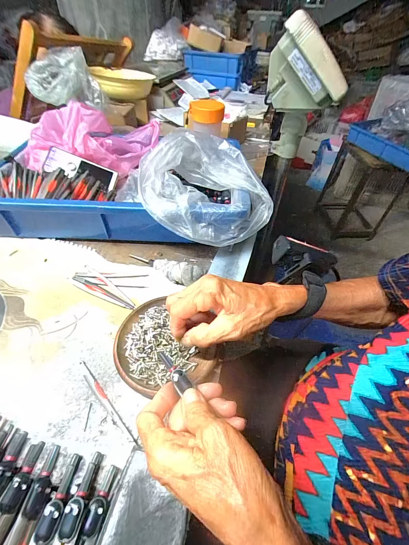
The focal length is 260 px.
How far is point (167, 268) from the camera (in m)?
0.352
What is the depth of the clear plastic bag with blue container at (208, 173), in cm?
38.5
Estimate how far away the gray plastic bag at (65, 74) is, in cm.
61.8
